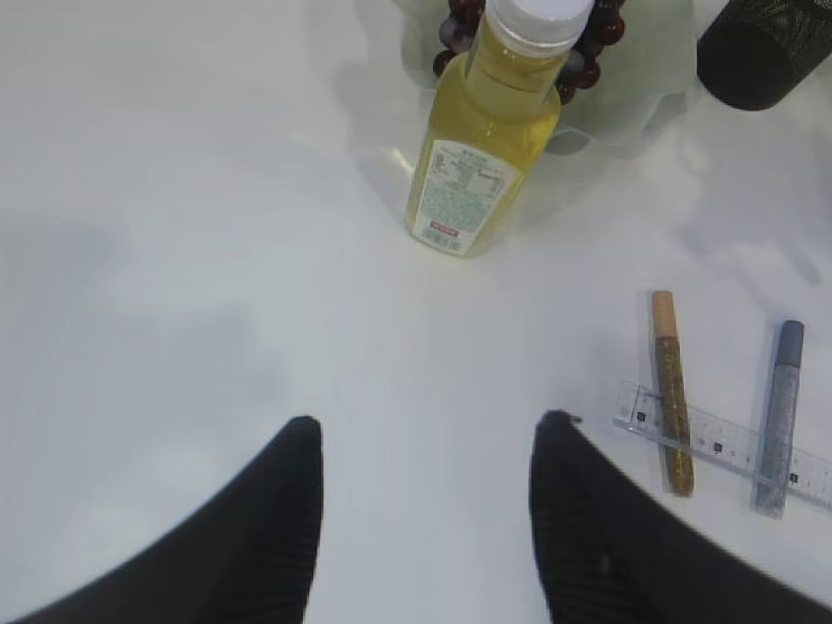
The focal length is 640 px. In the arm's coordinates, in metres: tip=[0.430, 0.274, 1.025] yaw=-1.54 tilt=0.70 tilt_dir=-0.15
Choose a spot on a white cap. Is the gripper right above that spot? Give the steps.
White cap: at (538, 29)
Going straight down, the gripper lands at: (351, 489)
Error right in the image: about 0.053 m
Error up in the image: about 0.166 m
Image right, in the arm's axes = (cos(yaw), sin(yaw)) = (cos(-1.54), sin(-1.54)) = (0.031, -1.000)
Image up, in the arm's axes = (-sin(yaw), cos(yaw)) = (1.000, 0.031)
Move = error right * image right + error up * image up = 0.053 * (0.031, -1.000) + 0.166 * (1.000, 0.031) = (0.168, -0.048) m
Target = tip + move = (0.430, 0.274) + (0.168, -0.048) = (0.598, 0.226) m
Length of the move = sqrt(0.168^2 + (-0.048)^2) = 0.175 m
Lined up (within 0.02 m)? 0.175 >= 0.02, so no
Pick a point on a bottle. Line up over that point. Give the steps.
Bottle: at (495, 111)
Going straight down, the gripper lands at: (351, 489)
Error right in the image: about 0.050 m
Error up in the image: about 0.163 m
Image right, in the arm's axes = (cos(yaw), sin(yaw)) = (cos(-1.54), sin(-1.54)) = (0.031, -1.000)
Image up, in the arm's axes = (-sin(yaw), cos(yaw)) = (1.000, 0.031)
Move = error right * image right + error up * image up = 0.050 * (0.031, -1.000) + 0.163 * (1.000, 0.031) = (0.165, -0.045) m
Target = tip + move = (0.430, 0.274) + (0.165, -0.045) = (0.595, 0.229) m
Length of the move = sqrt(0.165^2 + (-0.045)^2) = 0.171 m
Lined up already (within 0.02 m)? 0.171 >= 0.02, so no
